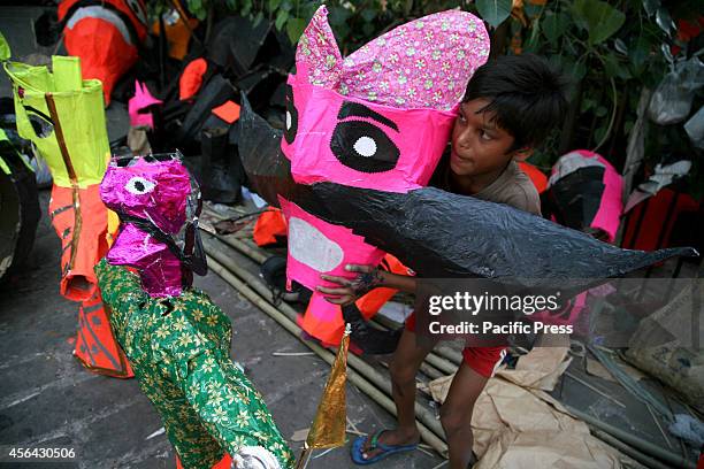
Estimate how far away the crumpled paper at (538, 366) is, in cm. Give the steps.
Edges: (496, 370), (558, 381)
True size ≈ 31.6 cm
Apparent size = √((558 − 496)² + (381 − 370)²) = 63 px
Focal length ≈ 500 px
Depth = focal length × true size ÷ apparent size = 500 × 31.6 ÷ 63 = 250.8 cm
